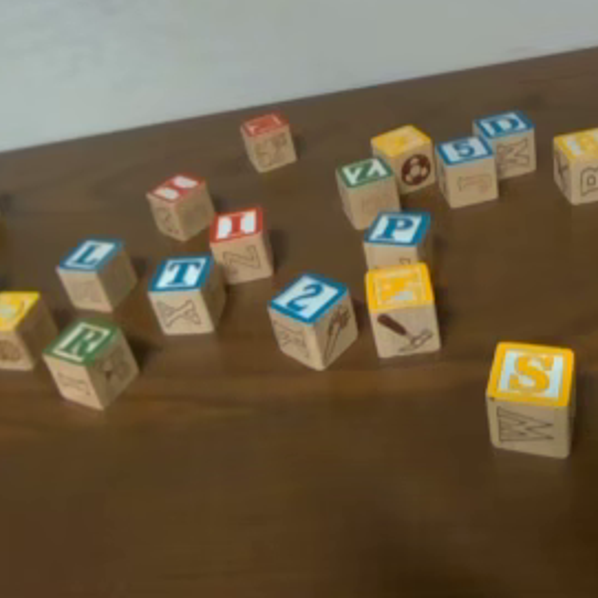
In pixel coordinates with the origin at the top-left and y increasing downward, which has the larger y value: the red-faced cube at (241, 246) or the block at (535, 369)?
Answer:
the block
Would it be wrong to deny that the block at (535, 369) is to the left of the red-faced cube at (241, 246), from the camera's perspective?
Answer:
no
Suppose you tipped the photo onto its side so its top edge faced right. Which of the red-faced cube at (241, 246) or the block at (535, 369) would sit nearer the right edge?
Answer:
the red-faced cube
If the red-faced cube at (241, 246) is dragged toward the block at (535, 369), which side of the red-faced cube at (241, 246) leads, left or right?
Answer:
right
